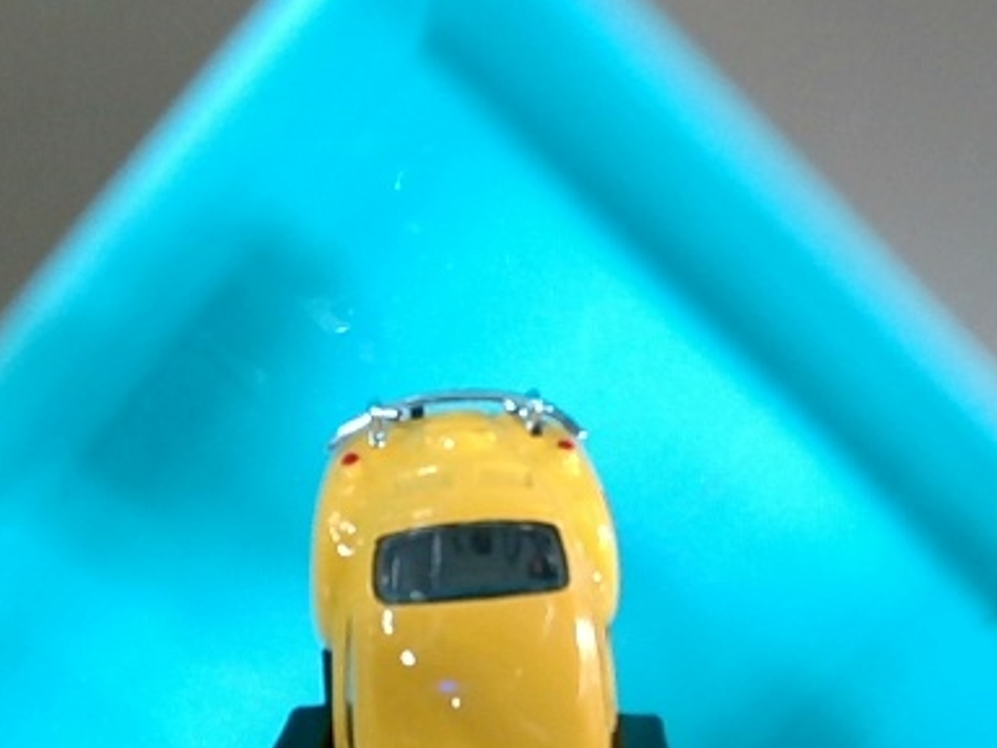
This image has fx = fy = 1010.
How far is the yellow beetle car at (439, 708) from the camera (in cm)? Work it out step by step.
Actual span ≈ 3.9 cm
Endpoints: (334, 711), (614, 705)
Span in pixels = √((614 − 334)² + (711 − 705)²) = 280 px
Distance = focal length × actual span ÷ span in pixels = 1010 × 3.9 ÷ 280 = 14.1 cm
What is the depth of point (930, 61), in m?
0.245
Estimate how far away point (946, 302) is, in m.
0.261
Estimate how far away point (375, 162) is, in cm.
23.8
